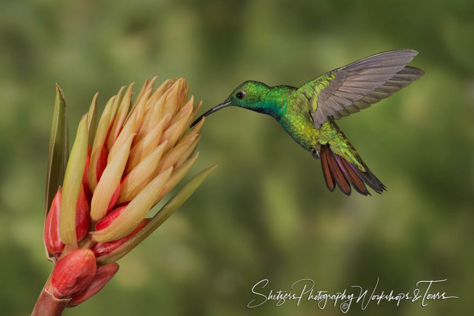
Give an estimate of the distance between pixel 172,271 and the hummingbird seen at 330,107. Use metres. A rough figure will do. Digits only. Answer: 0.18
Give an estimate of the distance between pixel 294,114 and pixel 304,55. Use metres. A rough figure will do. Digits only. Answer: 0.13
How far is pixel 172,271 from me, looking through this camera, in metres? A rough figure will do. Digits only. Answer: 0.48
How far is the hummingbird seen at 330,107 from where the picture was taken, in metres? A rough figure will do. Digits only. Answer: 0.37
What's the distance to pixel 304,55 from the camera position, in metres? A rough figure will do. Digits only. Answer: 0.49
Estimate depth: pixel 1,34. Use metres. A rough figure will do. Digits only. Answer: 0.46
